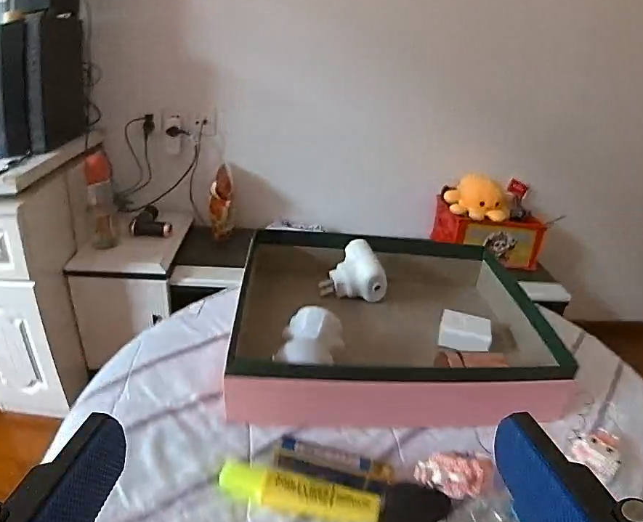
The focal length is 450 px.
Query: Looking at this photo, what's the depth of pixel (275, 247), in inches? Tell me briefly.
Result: The distance from the camera to pixel (275, 247) is 19.5 inches.
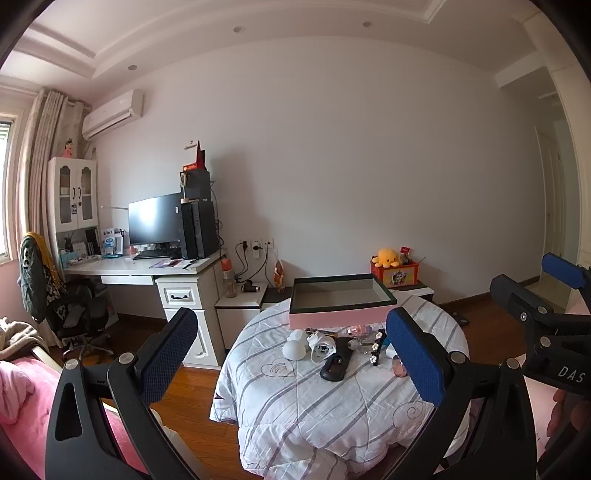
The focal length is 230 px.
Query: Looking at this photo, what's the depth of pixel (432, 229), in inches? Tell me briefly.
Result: The distance from the camera to pixel (432, 229) is 62.8 inches.
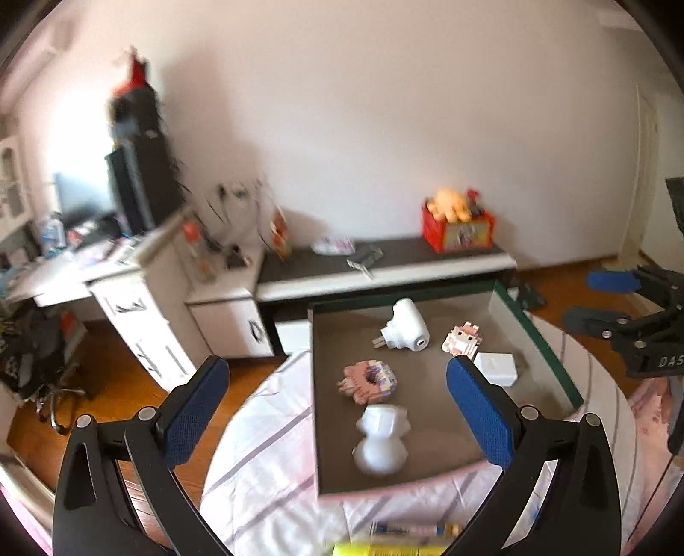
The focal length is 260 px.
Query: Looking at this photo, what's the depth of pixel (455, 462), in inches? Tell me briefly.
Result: The distance from the camera to pixel (455, 462) is 7.7 inches.
